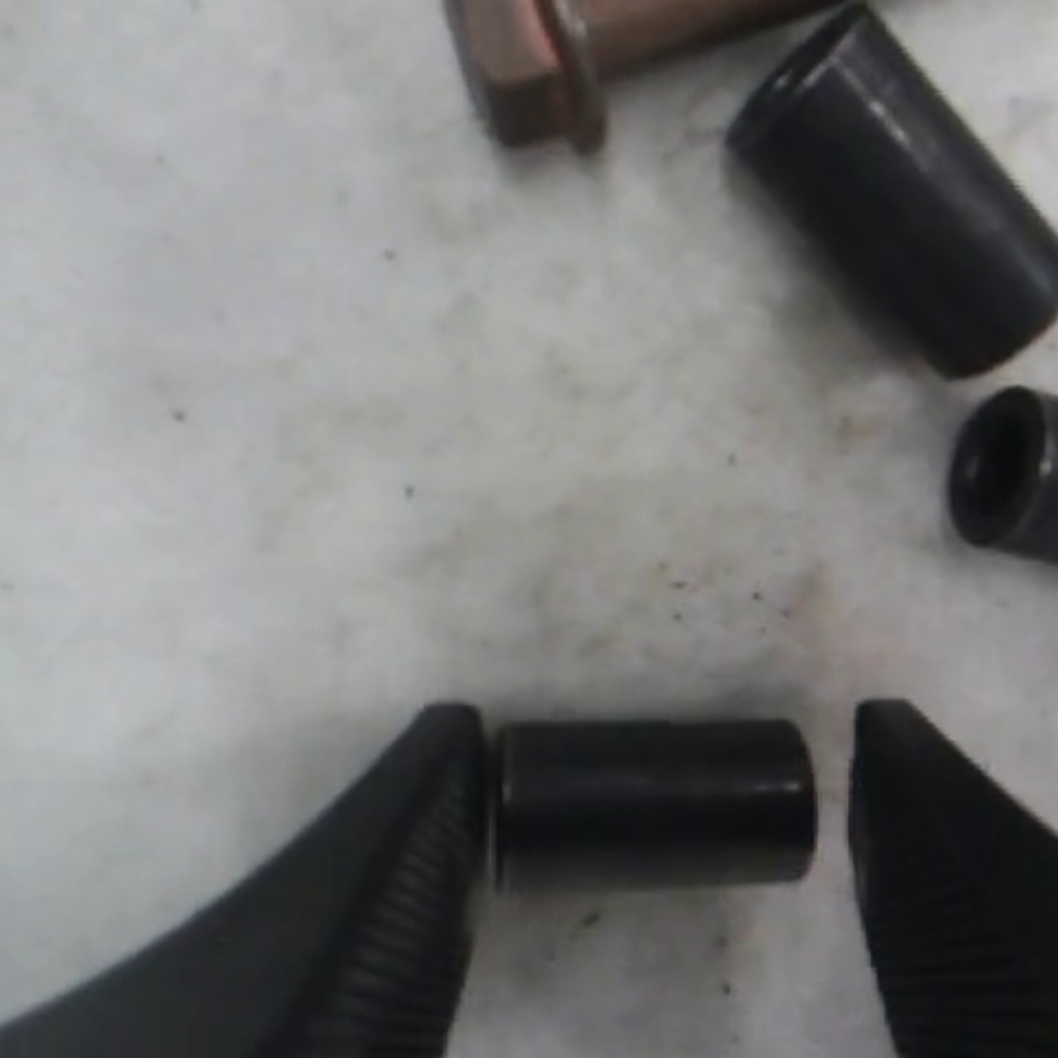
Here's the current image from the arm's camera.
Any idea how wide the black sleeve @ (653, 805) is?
1.7 centimetres
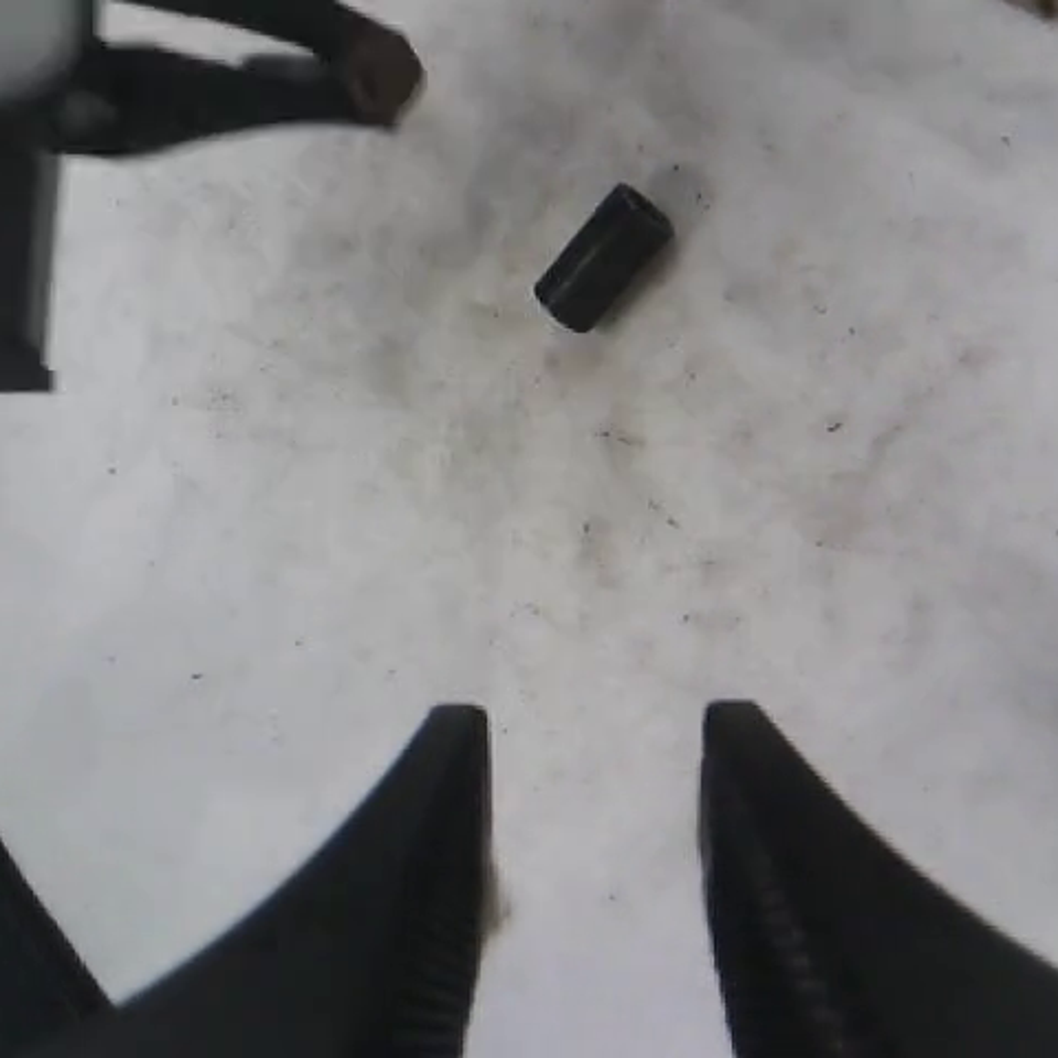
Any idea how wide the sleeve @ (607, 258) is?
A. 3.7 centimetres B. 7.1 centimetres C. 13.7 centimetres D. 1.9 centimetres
D.
